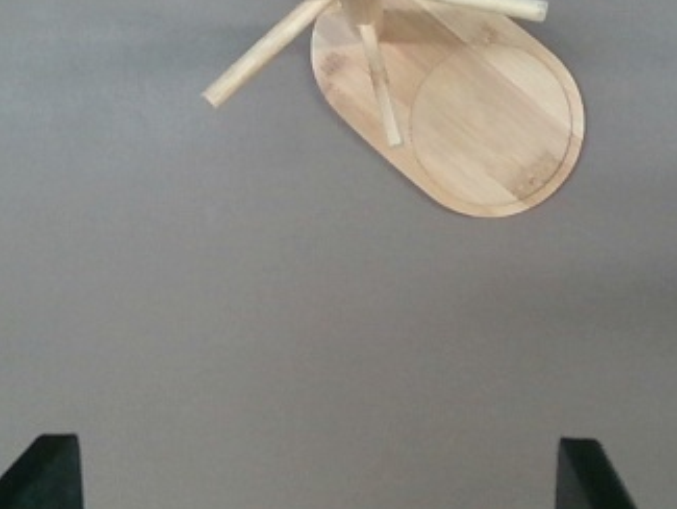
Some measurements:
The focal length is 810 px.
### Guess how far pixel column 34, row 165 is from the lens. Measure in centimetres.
62.3cm

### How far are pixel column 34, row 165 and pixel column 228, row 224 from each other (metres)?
0.155m

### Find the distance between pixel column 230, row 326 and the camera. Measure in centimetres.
63.6cm

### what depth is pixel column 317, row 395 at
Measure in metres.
0.641m

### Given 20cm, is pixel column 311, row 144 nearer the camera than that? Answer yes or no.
no

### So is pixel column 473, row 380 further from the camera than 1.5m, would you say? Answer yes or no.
no

